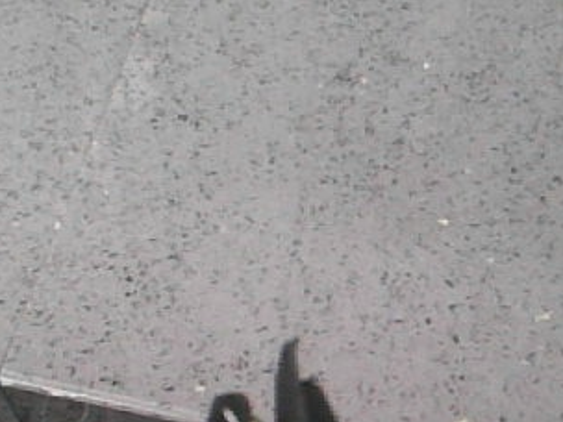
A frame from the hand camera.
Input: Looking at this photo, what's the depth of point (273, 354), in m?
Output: 0.285
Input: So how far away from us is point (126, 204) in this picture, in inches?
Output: 12.3
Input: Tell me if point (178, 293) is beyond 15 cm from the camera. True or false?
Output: True.
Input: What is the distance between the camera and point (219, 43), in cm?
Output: 35.5
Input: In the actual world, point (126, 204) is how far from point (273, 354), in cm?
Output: 7.5
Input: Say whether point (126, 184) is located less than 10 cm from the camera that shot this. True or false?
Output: False.
